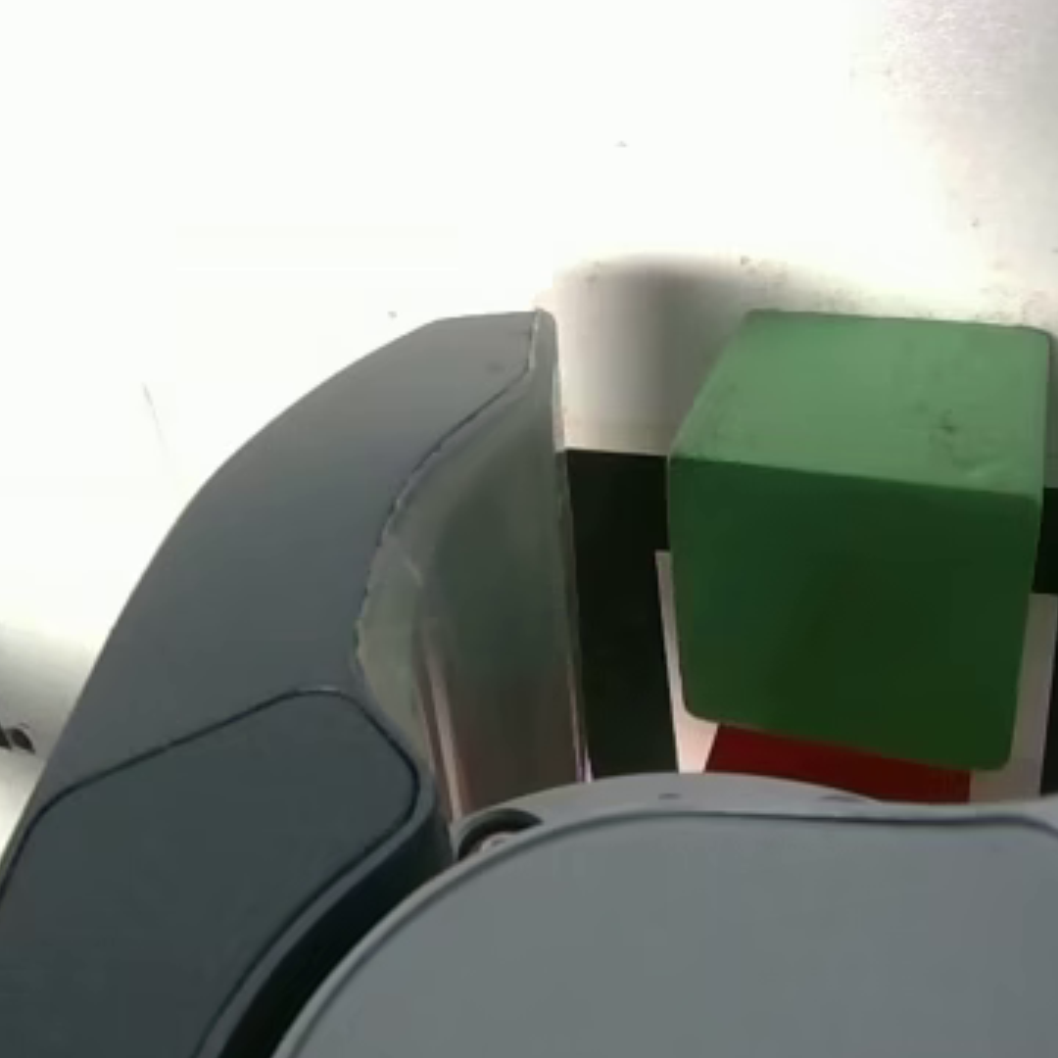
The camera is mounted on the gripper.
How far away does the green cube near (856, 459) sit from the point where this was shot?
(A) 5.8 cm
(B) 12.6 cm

B

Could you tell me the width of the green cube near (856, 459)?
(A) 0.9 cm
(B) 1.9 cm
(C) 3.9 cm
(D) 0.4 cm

C

